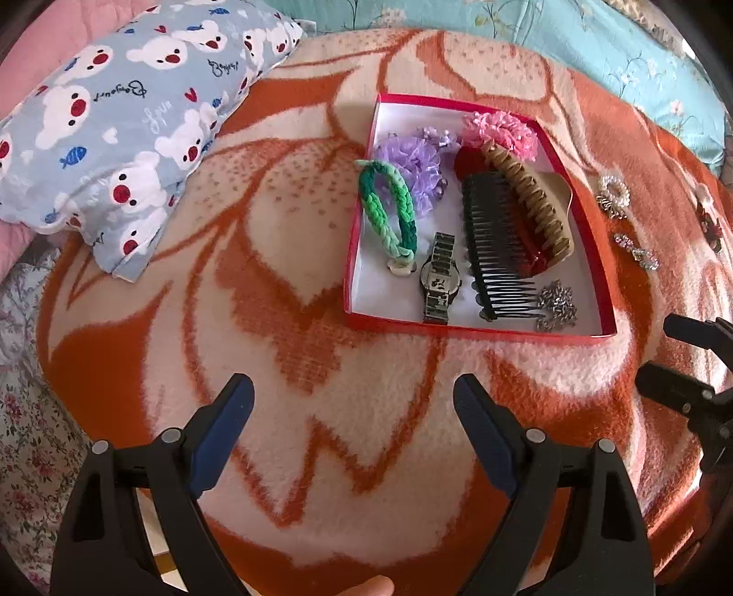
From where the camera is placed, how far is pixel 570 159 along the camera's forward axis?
27.1cm

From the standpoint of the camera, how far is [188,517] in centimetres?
4.1

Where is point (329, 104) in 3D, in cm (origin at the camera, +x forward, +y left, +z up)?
(31.5, 3.1, 26.4)

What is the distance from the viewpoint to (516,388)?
16.0 centimetres

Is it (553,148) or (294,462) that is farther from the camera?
(553,148)

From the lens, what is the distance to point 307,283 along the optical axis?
207mm

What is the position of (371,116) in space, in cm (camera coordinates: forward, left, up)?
(29.9, -2.4, 23.0)

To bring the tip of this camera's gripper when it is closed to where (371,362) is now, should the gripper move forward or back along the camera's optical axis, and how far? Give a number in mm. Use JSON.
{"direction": "forward", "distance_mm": 48}

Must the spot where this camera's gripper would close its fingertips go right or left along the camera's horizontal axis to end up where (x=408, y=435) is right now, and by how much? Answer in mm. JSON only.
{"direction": "right", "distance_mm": 35}

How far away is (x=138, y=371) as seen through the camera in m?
0.187

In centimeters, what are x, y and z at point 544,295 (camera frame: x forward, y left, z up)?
(18.5, -15.1, 0.4)

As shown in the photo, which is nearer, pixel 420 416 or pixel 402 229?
pixel 420 416

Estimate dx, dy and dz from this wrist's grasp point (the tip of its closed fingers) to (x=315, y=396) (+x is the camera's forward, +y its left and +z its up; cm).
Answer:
(4.1, 2.3, -2.6)

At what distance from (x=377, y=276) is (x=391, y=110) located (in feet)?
0.765

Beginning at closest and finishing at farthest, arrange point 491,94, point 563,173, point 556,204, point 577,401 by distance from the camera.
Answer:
point 577,401, point 556,204, point 563,173, point 491,94

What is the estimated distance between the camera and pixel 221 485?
0.483 feet

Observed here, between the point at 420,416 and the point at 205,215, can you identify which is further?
the point at 205,215

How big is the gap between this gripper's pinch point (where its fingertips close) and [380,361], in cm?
5.1

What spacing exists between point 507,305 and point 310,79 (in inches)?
16.52

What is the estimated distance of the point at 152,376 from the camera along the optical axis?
18.4 cm

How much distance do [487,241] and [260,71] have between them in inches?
17.31

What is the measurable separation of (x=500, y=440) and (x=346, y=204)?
8.54 inches

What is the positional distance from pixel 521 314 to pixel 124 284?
0.365 meters

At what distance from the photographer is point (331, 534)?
0.131 m

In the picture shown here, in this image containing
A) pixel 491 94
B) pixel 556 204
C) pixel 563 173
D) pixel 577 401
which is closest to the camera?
pixel 577 401

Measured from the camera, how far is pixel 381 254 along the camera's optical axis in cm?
21.4

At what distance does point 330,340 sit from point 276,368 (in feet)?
0.136
